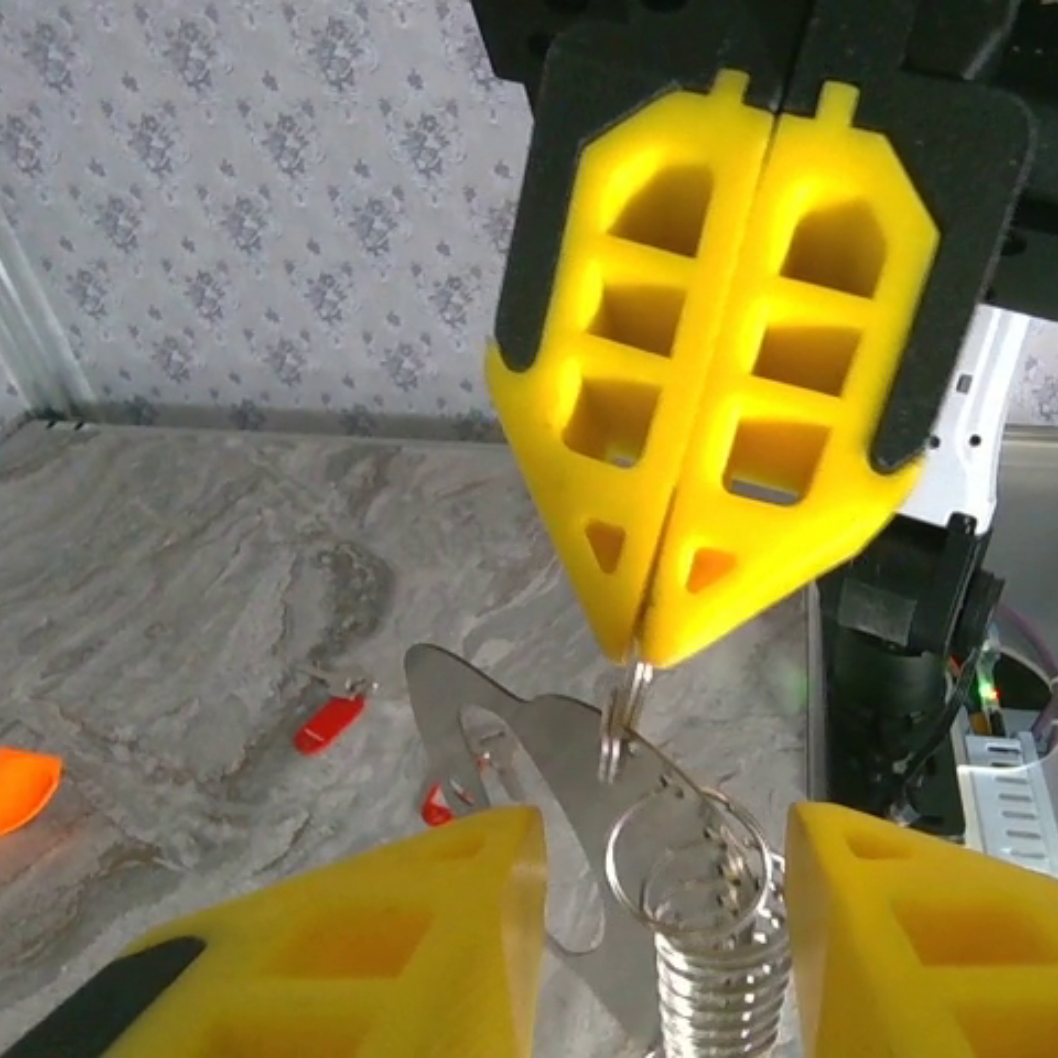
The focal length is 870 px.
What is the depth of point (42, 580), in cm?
62.4
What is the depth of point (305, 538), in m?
0.653
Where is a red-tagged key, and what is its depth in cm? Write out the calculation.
Pixel: (338, 715)
Edge pixels: (299, 751), (355, 695)
Apparent size = sqrt((355 - 299)**2 + (751 - 695)**2) = 79 px
Actual size ~ 4.5 cm
Distance = focal length * actual size / apparent size = 870 * 4.5 / 79 = 49.6 cm
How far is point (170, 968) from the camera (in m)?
0.061
